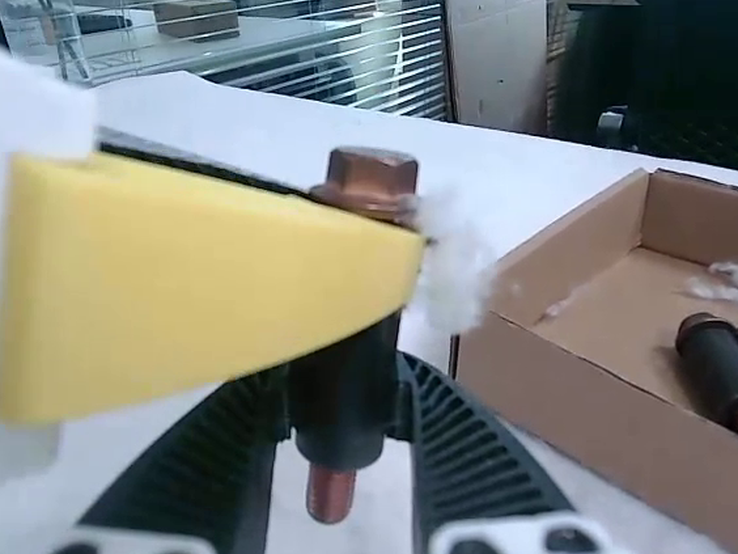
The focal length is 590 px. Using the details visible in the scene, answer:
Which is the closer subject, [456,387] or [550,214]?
[456,387]

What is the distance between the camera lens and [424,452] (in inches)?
3.82

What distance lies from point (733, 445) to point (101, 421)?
203 mm

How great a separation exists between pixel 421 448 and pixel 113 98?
68.3 cm

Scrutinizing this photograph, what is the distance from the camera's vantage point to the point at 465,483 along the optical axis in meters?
0.089

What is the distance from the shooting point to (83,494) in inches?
7.47

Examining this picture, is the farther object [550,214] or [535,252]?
[550,214]

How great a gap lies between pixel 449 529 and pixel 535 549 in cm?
1.1

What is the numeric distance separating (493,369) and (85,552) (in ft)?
0.486

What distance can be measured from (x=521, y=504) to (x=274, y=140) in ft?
1.509

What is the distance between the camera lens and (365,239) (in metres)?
0.094

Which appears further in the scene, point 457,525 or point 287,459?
point 287,459

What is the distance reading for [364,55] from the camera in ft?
3.523

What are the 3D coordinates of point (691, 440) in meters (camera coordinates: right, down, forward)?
(0.084, 0.042, 0.153)

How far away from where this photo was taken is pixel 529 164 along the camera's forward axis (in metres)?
0.424

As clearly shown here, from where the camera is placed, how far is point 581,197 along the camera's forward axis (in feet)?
1.218

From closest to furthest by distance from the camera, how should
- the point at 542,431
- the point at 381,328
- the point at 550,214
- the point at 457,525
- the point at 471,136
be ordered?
the point at 457,525, the point at 381,328, the point at 542,431, the point at 550,214, the point at 471,136

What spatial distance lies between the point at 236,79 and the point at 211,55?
0.162 feet

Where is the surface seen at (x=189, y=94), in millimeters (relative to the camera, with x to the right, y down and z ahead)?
(-202, -204, 667)

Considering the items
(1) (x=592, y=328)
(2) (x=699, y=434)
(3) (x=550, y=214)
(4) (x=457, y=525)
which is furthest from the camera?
(3) (x=550, y=214)

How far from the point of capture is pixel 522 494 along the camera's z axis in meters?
0.086

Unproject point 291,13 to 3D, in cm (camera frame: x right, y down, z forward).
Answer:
(-14.3, -48.5, 109.4)

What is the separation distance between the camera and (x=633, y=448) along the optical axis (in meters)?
0.168
